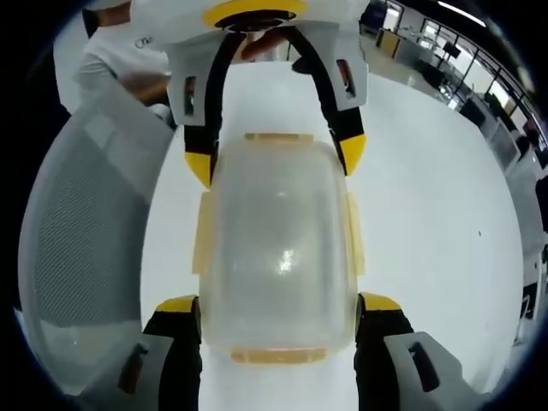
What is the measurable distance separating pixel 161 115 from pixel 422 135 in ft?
2.413

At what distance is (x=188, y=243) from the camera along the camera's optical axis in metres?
0.188

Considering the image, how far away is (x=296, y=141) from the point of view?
164 millimetres

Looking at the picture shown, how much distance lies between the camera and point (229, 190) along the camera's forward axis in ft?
0.489

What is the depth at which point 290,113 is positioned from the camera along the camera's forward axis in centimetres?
26.9

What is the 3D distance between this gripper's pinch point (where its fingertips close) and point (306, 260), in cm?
2.0

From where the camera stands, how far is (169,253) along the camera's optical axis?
0.183m

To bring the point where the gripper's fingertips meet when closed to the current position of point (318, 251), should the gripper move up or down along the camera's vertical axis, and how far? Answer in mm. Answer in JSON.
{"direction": "up", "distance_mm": 23}

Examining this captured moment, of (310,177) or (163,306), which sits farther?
(310,177)

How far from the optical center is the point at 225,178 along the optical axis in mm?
151

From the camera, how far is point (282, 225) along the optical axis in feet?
0.468

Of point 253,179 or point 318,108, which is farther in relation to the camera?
point 318,108

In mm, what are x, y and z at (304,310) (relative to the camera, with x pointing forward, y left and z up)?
(116, -20, -73)

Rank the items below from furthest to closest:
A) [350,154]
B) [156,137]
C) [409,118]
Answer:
[409,118], [156,137], [350,154]

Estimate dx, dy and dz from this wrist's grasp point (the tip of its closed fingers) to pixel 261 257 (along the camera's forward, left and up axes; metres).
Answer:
(0.006, 0.023, 0.019)

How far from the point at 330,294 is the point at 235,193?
111 mm

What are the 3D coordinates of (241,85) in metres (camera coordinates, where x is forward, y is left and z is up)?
(0.312, 0.076, 0.265)

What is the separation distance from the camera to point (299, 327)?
0.111m

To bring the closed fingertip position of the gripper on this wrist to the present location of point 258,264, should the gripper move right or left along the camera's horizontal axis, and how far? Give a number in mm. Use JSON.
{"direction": "left", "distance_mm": 26}

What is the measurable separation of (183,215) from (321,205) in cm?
16.1

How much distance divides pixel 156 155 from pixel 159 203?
0.097m

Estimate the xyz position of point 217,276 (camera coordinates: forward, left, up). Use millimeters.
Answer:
(126, 46, -51)

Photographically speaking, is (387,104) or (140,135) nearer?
(140,135)

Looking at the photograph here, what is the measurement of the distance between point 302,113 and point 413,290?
312mm

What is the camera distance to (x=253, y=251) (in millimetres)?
135

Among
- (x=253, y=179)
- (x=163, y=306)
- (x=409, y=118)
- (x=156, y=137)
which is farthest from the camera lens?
(x=409, y=118)

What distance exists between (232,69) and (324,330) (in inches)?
21.00
